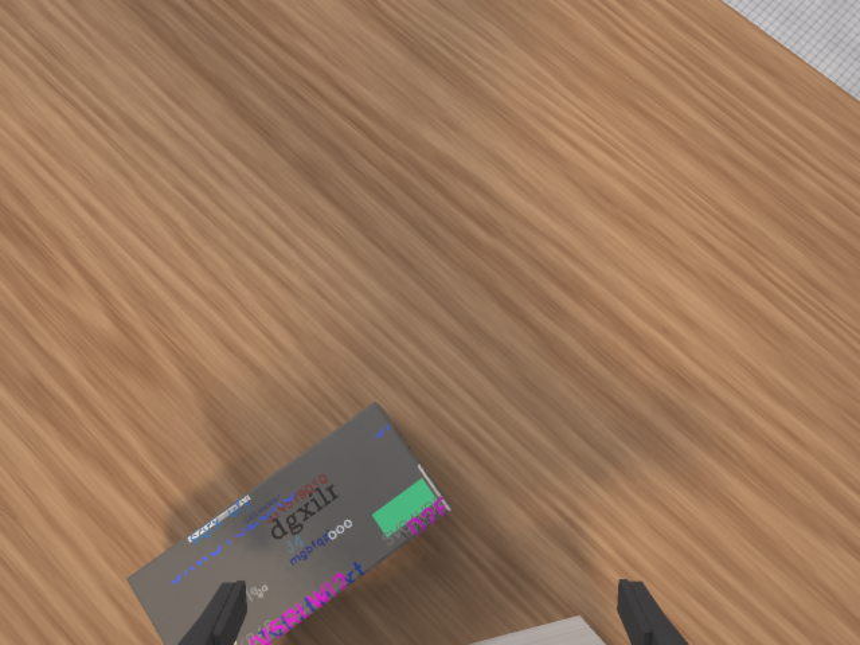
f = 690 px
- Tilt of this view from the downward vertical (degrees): 13°
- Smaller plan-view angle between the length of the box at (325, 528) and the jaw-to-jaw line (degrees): 35°
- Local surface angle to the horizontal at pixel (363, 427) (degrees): 0°
